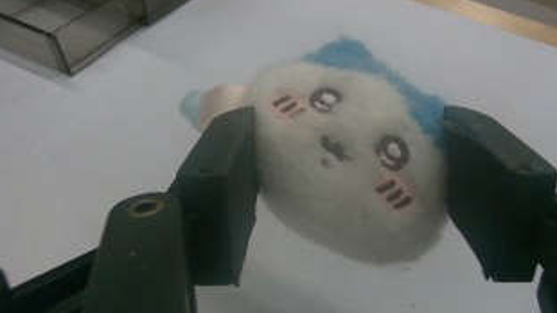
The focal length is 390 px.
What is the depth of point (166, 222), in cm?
6.5
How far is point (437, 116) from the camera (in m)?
0.097
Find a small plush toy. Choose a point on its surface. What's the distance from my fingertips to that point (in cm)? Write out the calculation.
Where the fingertips would meet: at (351, 162), depth ≈ 11.2 cm
Small plush toy: at (349, 139), depth ≈ 9.1 cm
Forward = object depth - fingertip depth = 9.1 - 11.2 = -2.1 cm
Right of the fingertips ≈ -0.2 cm
Down from the fingertips ≈ -0.7 cm
Total distance = √(forward² + right² + down²) = √((-2.1)² + (-0.2)² + (-0.7)²) = 2.2 cm
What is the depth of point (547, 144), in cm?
27.6
